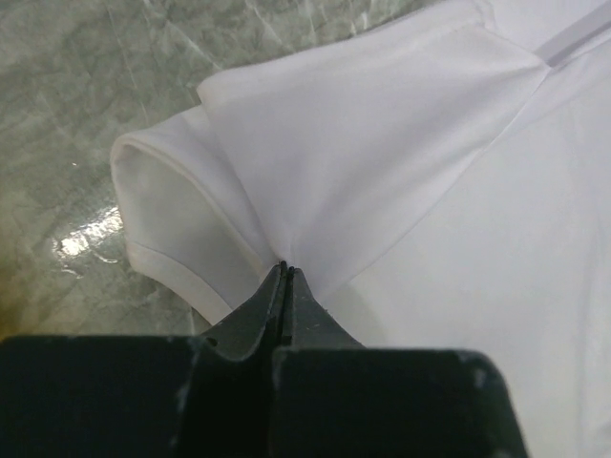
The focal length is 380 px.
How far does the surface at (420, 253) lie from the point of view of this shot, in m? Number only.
0.215
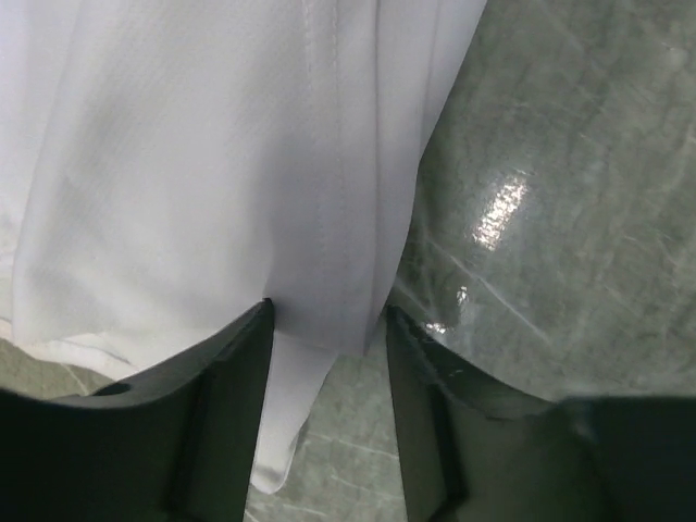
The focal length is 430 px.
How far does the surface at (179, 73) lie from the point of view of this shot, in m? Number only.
0.120
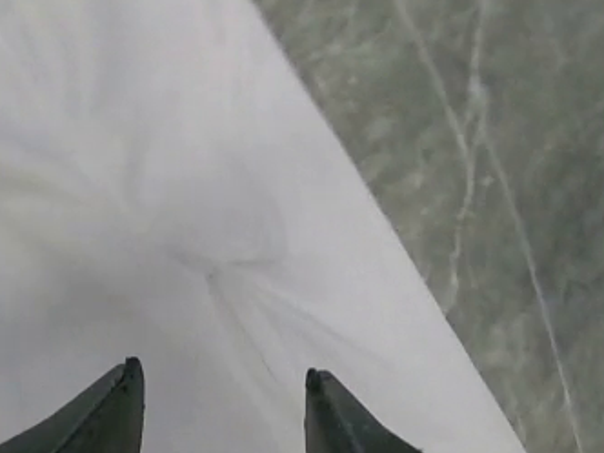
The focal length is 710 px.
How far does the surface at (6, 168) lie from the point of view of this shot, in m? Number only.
0.296
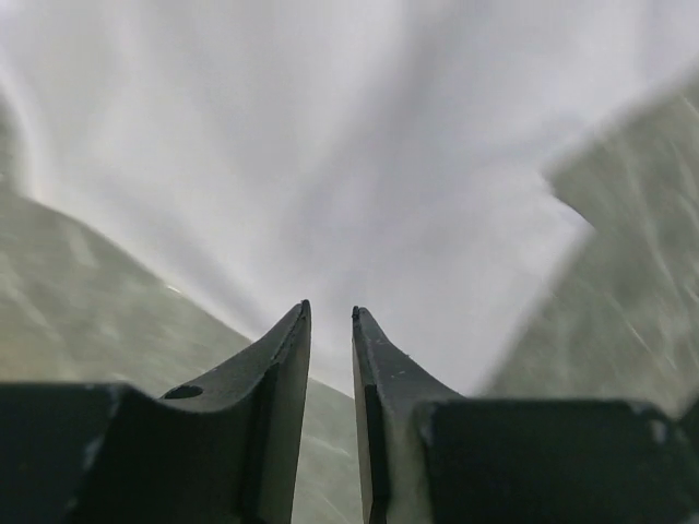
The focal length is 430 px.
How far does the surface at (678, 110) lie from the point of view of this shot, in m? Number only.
0.236
